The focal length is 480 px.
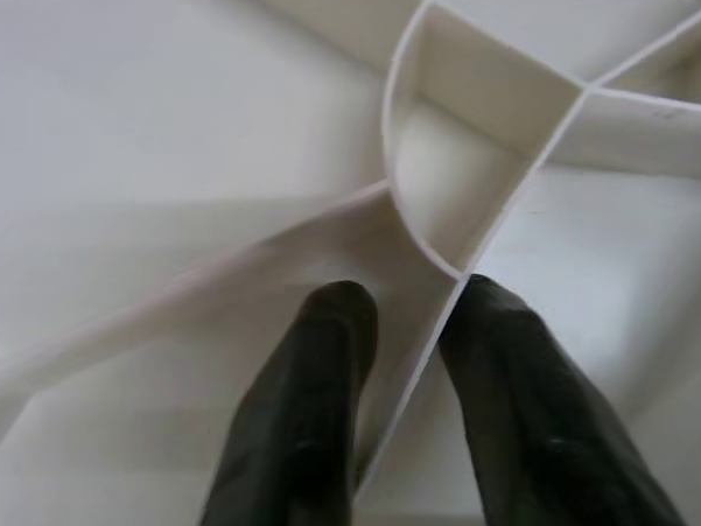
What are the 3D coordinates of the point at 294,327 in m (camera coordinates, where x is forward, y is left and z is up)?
(0.075, 0.009, -0.010)

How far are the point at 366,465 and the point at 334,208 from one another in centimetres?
5.4

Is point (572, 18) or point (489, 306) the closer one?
point (489, 306)

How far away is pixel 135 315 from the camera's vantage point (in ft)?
0.335

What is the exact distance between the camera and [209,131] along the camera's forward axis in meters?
0.115

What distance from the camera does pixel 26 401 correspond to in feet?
0.352

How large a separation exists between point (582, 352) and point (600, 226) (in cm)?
2.8

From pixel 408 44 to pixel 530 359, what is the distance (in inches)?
2.20

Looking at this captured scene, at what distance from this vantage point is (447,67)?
9.1 cm

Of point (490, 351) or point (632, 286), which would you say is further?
point (632, 286)

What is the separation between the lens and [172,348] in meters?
0.101

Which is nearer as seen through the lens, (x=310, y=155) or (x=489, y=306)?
(x=489, y=306)

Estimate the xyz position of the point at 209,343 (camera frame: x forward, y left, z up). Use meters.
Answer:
(0.101, 0.030, -0.017)

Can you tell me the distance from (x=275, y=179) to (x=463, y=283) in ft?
0.165

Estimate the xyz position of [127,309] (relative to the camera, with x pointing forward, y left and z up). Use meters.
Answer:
(0.103, 0.048, -0.010)

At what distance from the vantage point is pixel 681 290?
0.327 feet

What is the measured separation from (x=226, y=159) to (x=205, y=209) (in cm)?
1.3

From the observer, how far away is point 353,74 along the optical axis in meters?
0.114

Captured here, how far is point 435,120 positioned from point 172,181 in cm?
6.3

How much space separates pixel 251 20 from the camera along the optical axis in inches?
4.70

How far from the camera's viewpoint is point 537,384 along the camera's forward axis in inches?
2.42
